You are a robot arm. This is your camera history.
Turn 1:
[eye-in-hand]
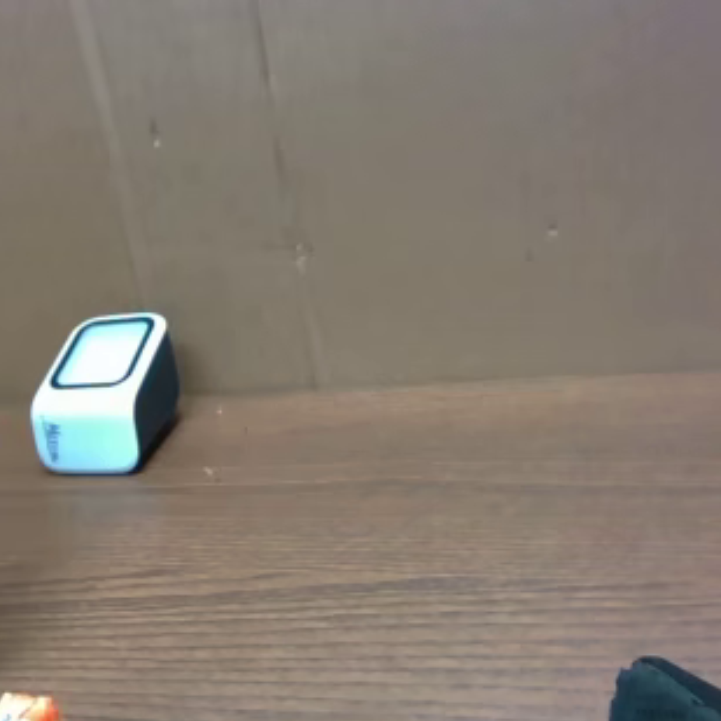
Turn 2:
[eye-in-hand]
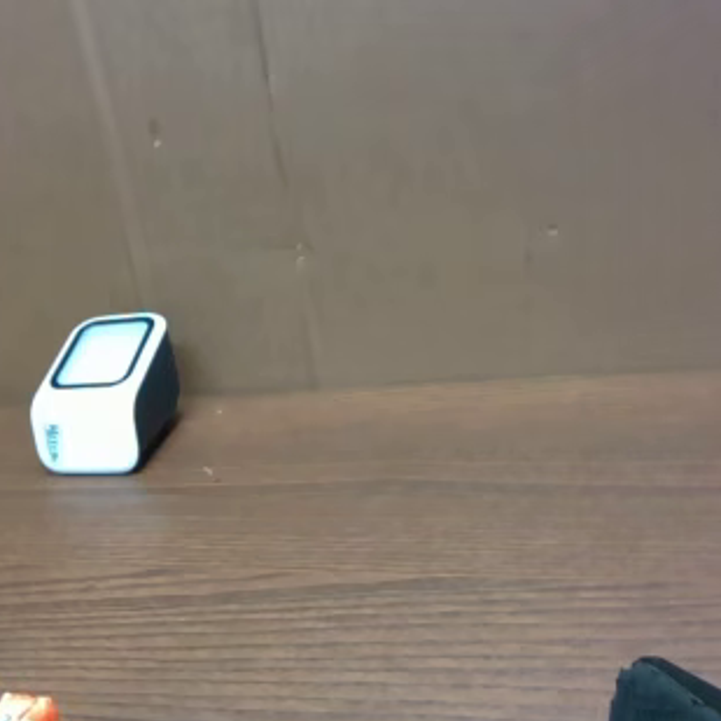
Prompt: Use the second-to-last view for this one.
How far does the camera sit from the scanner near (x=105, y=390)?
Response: 0.563 m.

